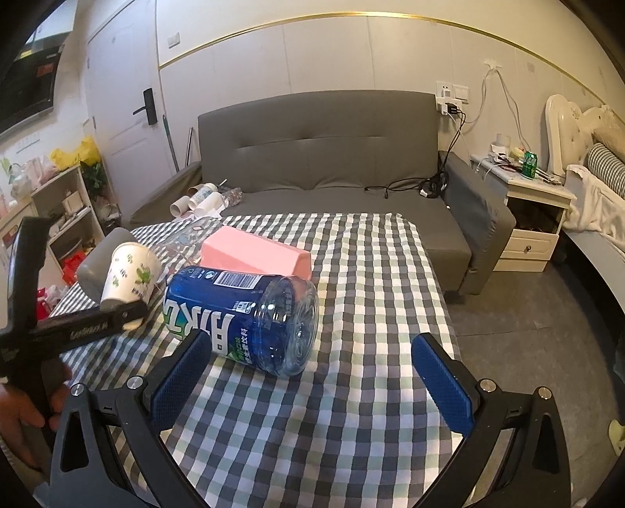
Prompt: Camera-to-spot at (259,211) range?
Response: About 89.7 cm.

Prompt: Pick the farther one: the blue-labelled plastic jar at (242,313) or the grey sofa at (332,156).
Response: The grey sofa.

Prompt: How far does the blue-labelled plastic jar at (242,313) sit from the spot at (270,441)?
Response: About 8.7 cm.

